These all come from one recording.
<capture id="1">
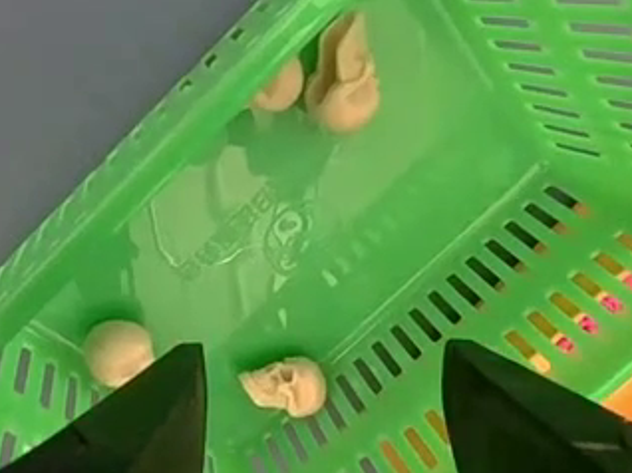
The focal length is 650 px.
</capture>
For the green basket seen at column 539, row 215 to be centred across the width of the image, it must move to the left.
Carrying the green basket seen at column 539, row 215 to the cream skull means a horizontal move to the left in the frame.
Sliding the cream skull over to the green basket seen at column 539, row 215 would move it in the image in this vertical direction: up.
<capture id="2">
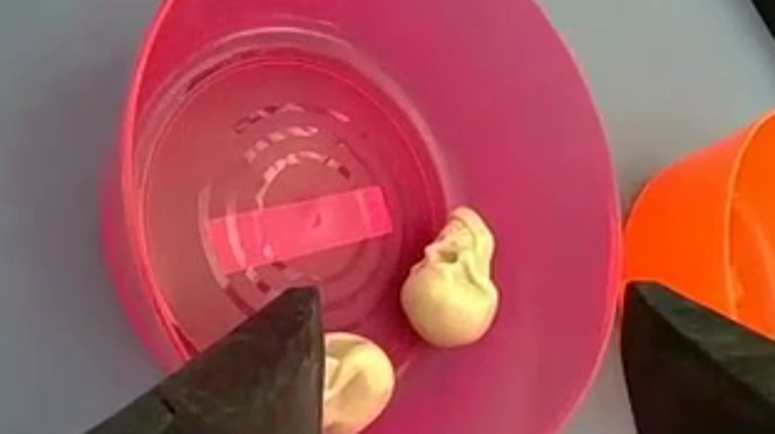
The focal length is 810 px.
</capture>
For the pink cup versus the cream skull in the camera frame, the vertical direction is up.
